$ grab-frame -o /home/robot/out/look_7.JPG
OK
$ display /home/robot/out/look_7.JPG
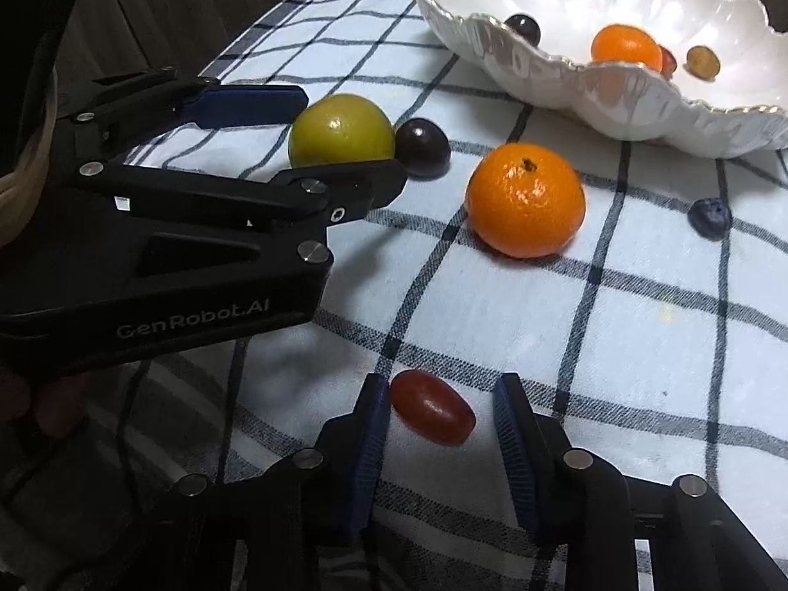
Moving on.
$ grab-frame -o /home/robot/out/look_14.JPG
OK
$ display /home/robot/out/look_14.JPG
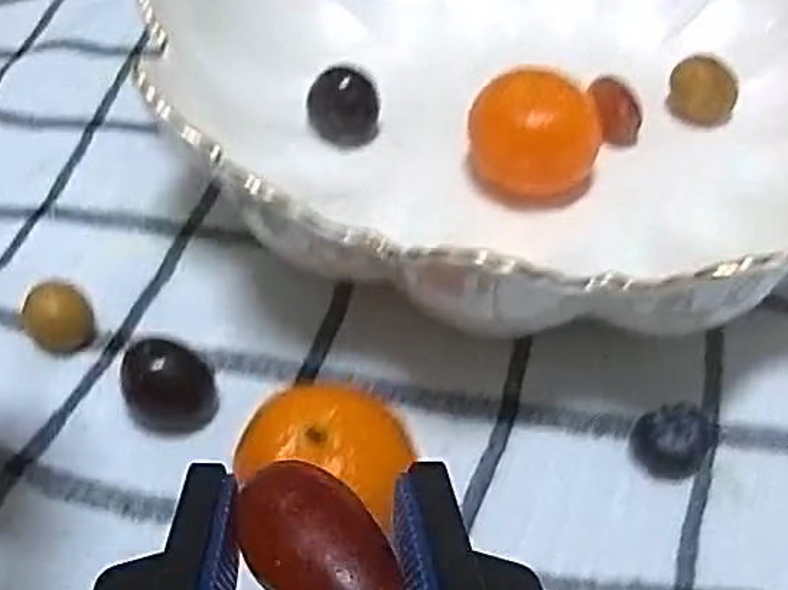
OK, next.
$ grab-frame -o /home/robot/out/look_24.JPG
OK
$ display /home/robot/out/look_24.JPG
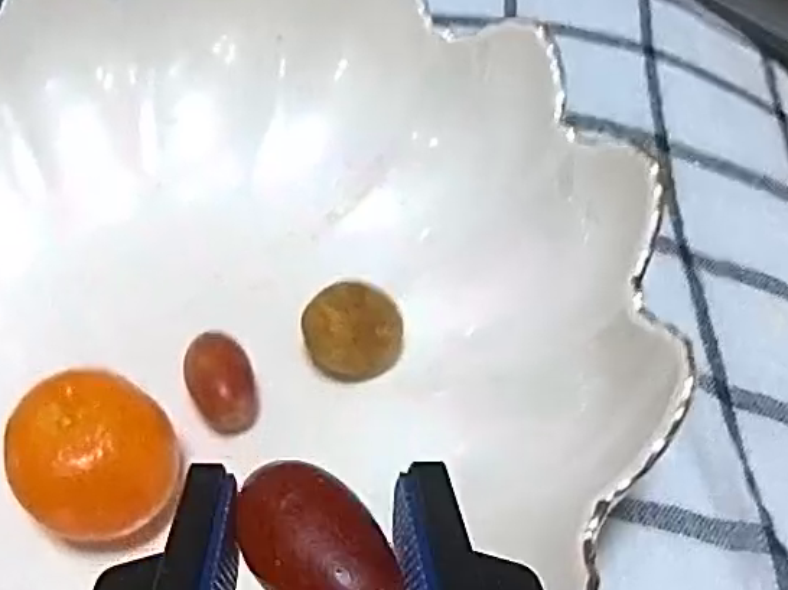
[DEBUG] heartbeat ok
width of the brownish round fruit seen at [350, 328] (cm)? 2.8
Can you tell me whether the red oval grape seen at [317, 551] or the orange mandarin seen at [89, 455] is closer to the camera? red oval grape
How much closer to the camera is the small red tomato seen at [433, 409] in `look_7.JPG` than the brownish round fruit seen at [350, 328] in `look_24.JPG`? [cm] 12.2
